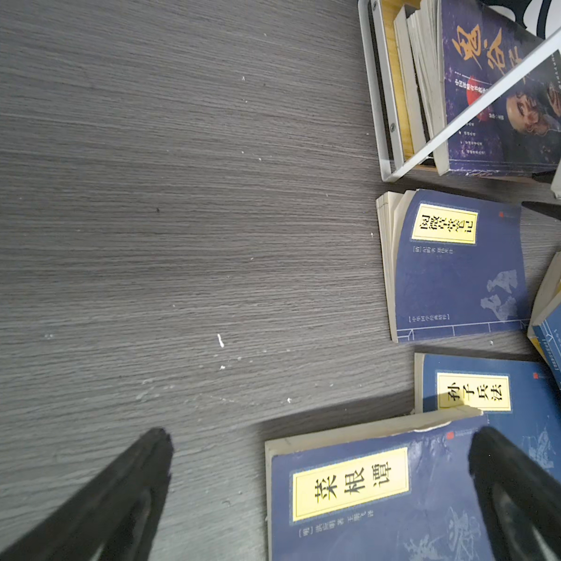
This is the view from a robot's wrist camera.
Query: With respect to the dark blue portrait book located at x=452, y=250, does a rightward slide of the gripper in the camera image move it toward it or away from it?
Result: Toward it.
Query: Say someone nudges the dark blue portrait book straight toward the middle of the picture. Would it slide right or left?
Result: Left.
